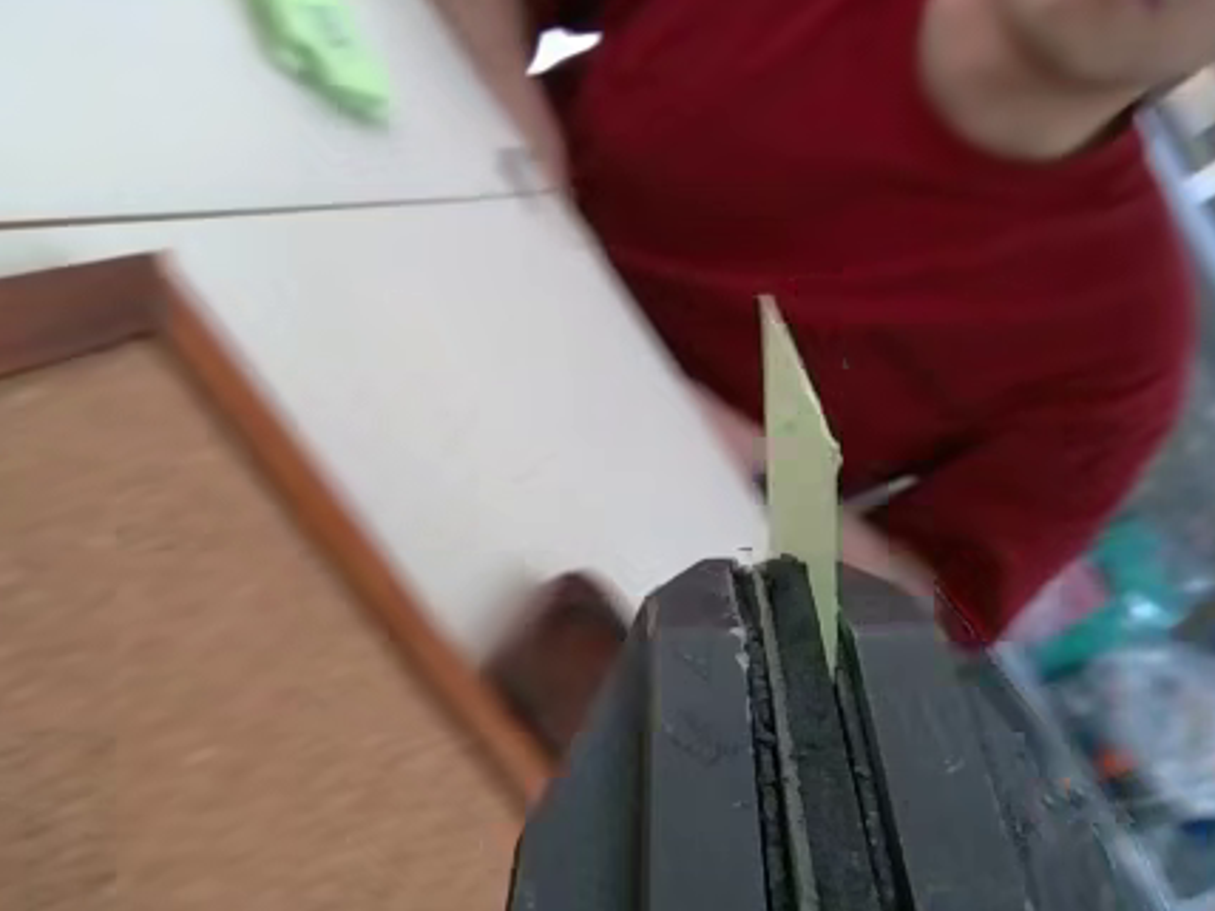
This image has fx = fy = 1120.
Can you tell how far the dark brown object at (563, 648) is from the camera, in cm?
32.5 cm
